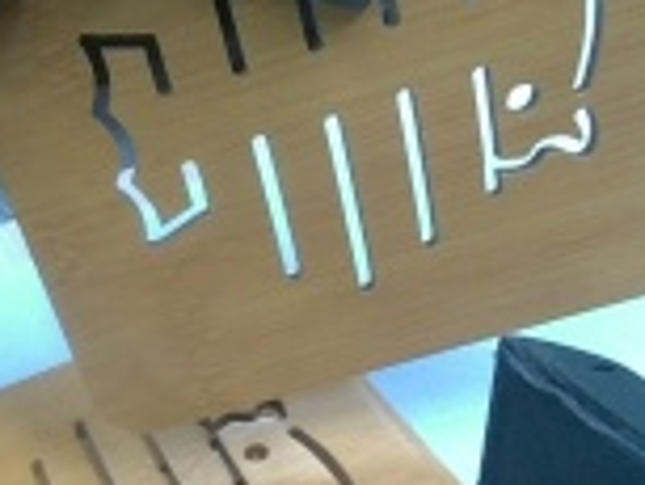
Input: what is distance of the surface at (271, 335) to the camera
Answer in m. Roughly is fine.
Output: 0.21 meters
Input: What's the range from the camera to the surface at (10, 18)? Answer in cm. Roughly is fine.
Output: 17 centimeters
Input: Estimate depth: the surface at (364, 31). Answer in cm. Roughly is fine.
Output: 19 centimeters
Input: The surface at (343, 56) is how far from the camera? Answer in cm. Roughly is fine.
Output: 19 centimeters
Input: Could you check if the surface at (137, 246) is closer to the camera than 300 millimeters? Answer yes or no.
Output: yes
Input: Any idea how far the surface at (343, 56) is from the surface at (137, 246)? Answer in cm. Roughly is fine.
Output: 6 centimeters
